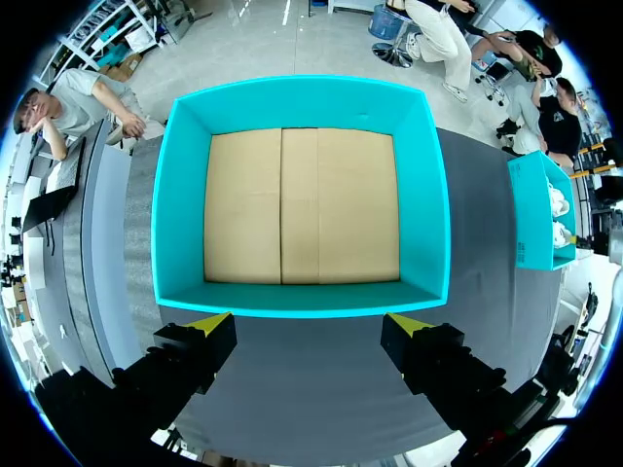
For this photo, is the point at (391,280) or the point at (426,280) closer to the camera?
the point at (426,280)
20 centimeters: is the point at (322,164) farther than that from the camera?
yes
Which has more distance from the camera: the point at (299,294) or the point at (242,157)?
the point at (242,157)
The point at (242,157) and the point at (299,294): distance?
25.8 centimeters
How far back from the lens is the point at (191,121)?
25.8 centimeters
how far away is the point at (306,262) from the camera in this shot
34.1 centimeters
What's the straight distance from the point at (191,121) over to the point at (391,280)?
44.4 centimeters
